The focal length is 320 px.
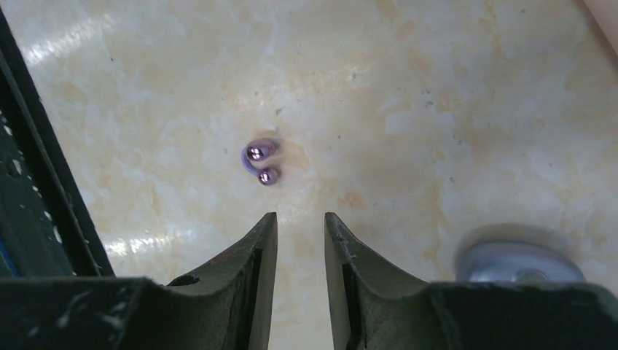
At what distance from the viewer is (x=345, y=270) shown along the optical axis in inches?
3.26

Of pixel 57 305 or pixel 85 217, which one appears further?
pixel 85 217

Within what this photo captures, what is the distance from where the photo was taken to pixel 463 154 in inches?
7.08

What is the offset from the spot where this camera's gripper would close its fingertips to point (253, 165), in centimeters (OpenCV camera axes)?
(-3.3, -2.8, 6.0)

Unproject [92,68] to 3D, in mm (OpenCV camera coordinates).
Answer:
(-150, -75, 216)

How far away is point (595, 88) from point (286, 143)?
0.167 m

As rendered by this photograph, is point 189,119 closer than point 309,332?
Yes

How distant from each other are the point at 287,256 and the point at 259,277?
0.446ft

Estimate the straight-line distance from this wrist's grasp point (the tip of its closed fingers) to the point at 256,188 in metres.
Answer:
0.072

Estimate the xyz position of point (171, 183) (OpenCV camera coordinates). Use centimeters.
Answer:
(-9.9, 0.4, 22.6)

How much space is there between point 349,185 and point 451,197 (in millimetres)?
61

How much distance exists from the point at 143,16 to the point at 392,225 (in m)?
0.207

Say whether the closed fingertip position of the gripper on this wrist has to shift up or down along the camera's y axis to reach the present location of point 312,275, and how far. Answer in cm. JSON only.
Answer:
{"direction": "down", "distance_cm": 4.8}

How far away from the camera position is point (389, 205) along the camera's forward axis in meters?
0.197

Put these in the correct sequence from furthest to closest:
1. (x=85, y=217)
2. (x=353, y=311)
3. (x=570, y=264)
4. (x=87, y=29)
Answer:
1. (x=85, y=217)
2. (x=87, y=29)
3. (x=570, y=264)
4. (x=353, y=311)

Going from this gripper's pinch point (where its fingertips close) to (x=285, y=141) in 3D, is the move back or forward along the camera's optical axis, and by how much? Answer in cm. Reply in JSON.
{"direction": "forward", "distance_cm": 5.1}

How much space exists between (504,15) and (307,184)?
0.141 meters

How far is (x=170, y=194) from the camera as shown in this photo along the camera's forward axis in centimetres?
22.9

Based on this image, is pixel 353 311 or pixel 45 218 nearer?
pixel 353 311

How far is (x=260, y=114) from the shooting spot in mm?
199

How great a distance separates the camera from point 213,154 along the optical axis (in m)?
0.214

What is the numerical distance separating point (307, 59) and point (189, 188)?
12.1 centimetres

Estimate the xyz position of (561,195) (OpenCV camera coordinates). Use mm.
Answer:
(141, 10, 175)

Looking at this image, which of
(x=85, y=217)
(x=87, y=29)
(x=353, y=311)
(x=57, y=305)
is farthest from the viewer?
(x=85, y=217)

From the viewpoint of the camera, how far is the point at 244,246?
0.332ft

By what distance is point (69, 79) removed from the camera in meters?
0.222

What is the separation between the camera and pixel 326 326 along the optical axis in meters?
0.230
